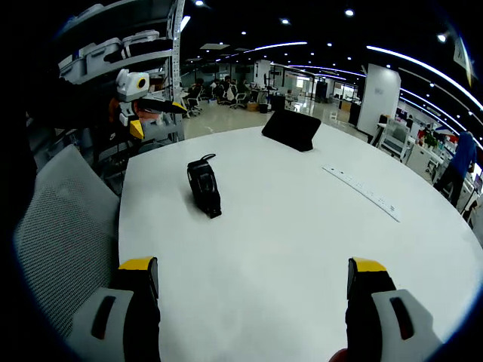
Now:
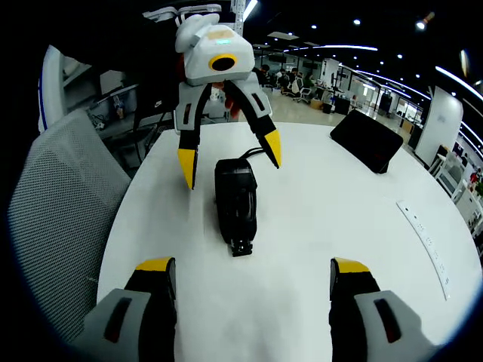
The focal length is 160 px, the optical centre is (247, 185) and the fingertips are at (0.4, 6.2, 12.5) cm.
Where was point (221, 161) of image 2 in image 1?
[190, 163]
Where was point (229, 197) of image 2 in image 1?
[201, 181]
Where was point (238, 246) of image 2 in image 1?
[212, 210]
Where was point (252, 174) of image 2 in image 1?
[210, 166]
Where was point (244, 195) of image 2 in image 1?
[208, 177]
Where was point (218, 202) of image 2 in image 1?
[193, 188]
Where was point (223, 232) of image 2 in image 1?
[200, 206]
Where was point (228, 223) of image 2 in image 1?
[203, 198]
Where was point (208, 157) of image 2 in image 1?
[173, 169]
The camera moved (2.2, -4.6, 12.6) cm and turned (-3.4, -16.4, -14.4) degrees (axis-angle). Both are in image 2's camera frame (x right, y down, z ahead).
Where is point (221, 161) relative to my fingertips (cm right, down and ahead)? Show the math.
In image 1: (190, 163)
Lens distortion: too large to triangulate
Estimated depth ≈ 18.5 cm
Right of the camera ≈ -3.1 cm
Down from the camera ≈ -2.9 cm
From the fingertips = (right, down, depth) − fingertips = (-3.1, -2.9, 18.5) − (0.4, 6.2, 12.5) = (-3.5, -9.1, 6.0) cm
Between the fingers? no
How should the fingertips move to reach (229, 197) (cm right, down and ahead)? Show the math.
In image 1: (201, 181)
Lens distortion: small
Corrected for the turn = (201, 181) rotated by (3.4, 16.4, 14.4) degrees = (251, 167)
Disparity in y = 167 − 197 = -30 px
Pixels from centre = 167 − 185 = -18 px
Depth = (focal length × move down − pixels from centre × move ahead) / disparity = (160 × (-4.6) − (-18) × 12.6) / (-30) = (-736 − (-226.8)) / (-30) = -509.2 / (-30) = 17.0 cm
Right of the camera = (x − centre x) × depth / focal length = (229 − 247) × 17.0 / 160 = -1.9 cm
Down from the camera = (y − centre y) × depth / focal length = (197 − 185) × 17.0 / 160 = 1.3 cm
From the fingertips = (right, down, depth) − fingertips = (-1.9, 1.3, 17.0) − (0.4, 6.2, 12.5) = (-2.3, -4.9, 4.5) cm
Between the fingers? no
